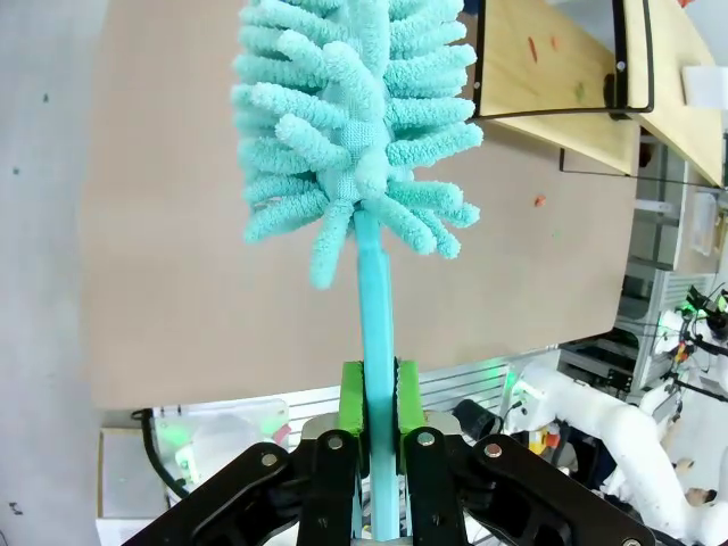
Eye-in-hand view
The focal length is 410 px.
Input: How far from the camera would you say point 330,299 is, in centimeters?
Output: Point 330,299 sits 55.8 centimeters from the camera.
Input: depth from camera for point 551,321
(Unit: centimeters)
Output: Relative to the camera, point 551,321 sits at a depth of 83.4 centimeters.
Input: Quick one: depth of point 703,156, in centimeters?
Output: In this image, the depth of point 703,156 is roughly 39.4 centimeters.
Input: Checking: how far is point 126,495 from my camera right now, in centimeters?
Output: In camera coordinates, point 126,495 has a depth of 87.2 centimeters.
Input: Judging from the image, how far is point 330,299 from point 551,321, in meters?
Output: The estimated distance from point 551,321 to point 330,299 is 0.537 meters.
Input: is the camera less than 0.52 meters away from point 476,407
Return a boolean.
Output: false
